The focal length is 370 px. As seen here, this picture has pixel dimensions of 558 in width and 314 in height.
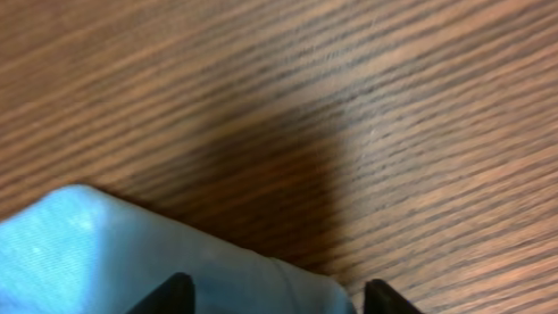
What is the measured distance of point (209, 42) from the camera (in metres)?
0.110

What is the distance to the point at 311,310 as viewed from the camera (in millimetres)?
105

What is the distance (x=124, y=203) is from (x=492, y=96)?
114 millimetres

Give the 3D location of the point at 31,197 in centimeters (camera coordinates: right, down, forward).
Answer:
(-7.8, 1.3, 11.5)

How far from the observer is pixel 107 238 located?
110mm

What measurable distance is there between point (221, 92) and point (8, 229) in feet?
0.252

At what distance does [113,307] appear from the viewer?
0.364 feet

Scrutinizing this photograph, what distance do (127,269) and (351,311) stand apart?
6.8cm

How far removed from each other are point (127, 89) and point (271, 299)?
0.075 meters

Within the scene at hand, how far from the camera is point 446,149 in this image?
108 mm

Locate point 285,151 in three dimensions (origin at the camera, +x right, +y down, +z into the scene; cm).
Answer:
(0.2, -0.2, 11.1)

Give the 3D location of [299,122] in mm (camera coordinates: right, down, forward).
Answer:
(6, -10, 110)

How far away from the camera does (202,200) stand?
11.2 cm

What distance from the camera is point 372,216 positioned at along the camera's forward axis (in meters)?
0.110

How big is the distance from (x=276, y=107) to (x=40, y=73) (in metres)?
0.073

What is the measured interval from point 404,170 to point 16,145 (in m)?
0.119

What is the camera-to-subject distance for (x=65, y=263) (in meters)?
0.111

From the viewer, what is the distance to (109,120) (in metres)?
0.113
